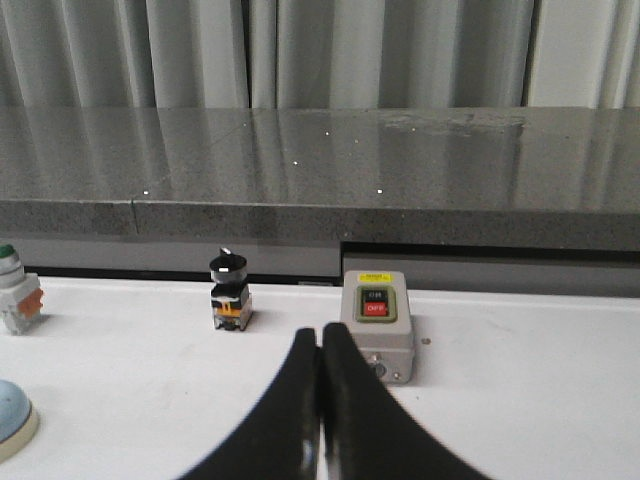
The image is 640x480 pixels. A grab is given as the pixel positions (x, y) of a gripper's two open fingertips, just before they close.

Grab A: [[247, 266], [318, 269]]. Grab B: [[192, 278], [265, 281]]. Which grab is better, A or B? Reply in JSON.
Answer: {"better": "B", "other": "misses"}

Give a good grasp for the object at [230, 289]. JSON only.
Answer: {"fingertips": [[199, 283], [259, 276]]}

